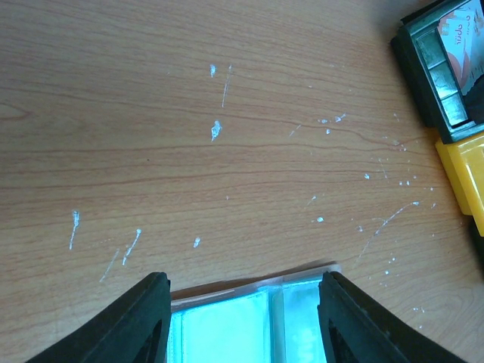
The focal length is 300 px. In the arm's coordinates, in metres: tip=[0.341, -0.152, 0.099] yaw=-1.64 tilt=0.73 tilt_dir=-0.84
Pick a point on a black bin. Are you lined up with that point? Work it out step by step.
Black bin: at (430, 68)
Going straight down, the gripper lands at: (163, 252)
Offset right in the image ≈ 0.225 m
Offset up in the image ≈ 0.147 m
Image right, in the arm's axes = (cos(yaw), sin(yaw)) = (cos(-1.64), sin(-1.64)) = (-0.069, -0.998)
Image up, in the arm's axes = (-sin(yaw), cos(yaw)) = (0.998, -0.069)
Move = offset right × image right + offset up × image up = 0.225 × (-0.069, -0.998) + 0.147 × (0.998, -0.069) = (0.131, -0.235) m
New position = tip + move = (0.341, -0.152) + (0.131, -0.235) = (0.472, -0.387) m
Length of the move = √(0.131² + (-0.235)²) = 0.269 m
Lined up (within 0.02 m)? 0.269 ≥ 0.02, so no
